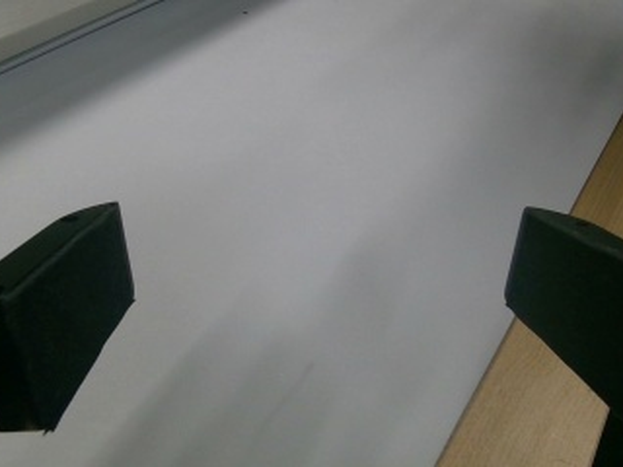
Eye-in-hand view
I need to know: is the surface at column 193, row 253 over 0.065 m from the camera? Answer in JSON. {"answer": true}
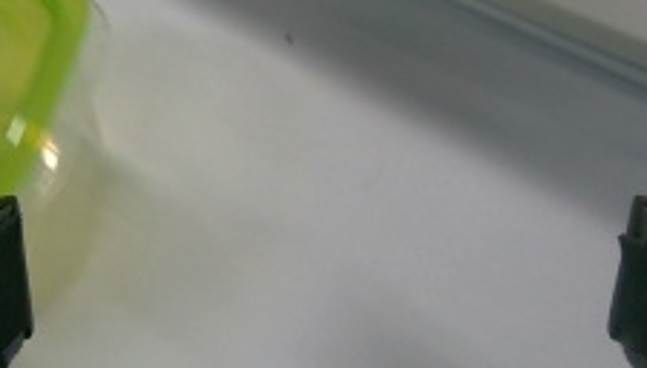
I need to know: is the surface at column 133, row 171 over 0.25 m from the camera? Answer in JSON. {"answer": false}
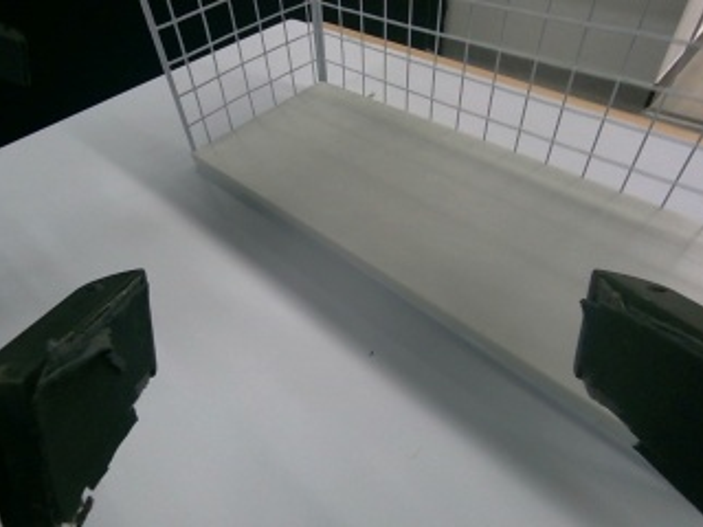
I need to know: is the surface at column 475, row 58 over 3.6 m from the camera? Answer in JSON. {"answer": false}
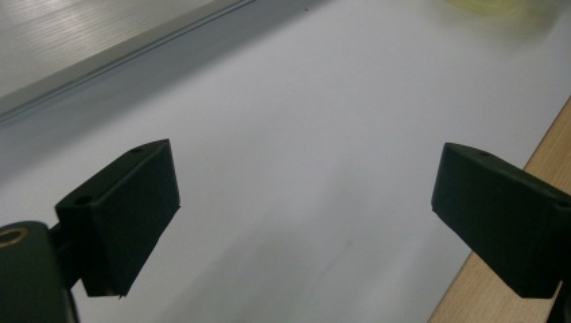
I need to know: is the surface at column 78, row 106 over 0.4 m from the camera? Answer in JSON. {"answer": false}
